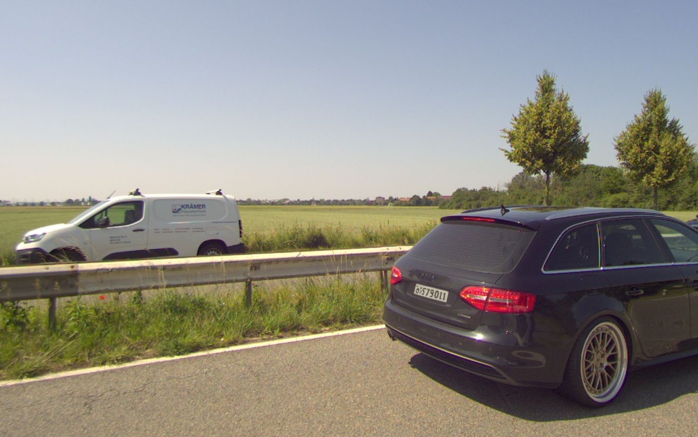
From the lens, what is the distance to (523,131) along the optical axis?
28.9 m

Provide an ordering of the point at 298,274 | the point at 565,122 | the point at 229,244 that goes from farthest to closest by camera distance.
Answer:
the point at 565,122, the point at 229,244, the point at 298,274

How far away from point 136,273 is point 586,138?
96.4ft

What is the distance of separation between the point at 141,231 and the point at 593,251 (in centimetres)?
965

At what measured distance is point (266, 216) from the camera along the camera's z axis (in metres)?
12.5

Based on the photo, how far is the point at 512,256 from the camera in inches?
135

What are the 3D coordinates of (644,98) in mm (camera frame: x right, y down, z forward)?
(22208, -8628, 36096)

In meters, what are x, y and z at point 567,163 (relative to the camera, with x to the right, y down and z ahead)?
(12.95, -3.11, 28.79)

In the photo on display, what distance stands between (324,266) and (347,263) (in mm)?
352

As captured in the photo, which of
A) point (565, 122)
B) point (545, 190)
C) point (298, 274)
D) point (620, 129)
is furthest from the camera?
point (620, 129)

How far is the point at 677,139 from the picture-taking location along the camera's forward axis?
3429 centimetres

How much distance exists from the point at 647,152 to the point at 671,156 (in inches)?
60.7

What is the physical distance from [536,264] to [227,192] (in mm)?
9675

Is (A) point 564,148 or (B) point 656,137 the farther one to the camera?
(B) point 656,137

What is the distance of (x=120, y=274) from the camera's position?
5289mm

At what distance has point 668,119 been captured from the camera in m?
36.3

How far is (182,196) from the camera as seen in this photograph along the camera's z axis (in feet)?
37.9

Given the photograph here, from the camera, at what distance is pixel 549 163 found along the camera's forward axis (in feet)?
96.2

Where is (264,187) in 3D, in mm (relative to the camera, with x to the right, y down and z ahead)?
(-2171, -748, 12577)

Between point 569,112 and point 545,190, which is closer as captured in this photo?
point 569,112

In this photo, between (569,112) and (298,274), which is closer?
(298,274)

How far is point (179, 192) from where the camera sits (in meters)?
11.6

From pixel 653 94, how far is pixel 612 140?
164 inches
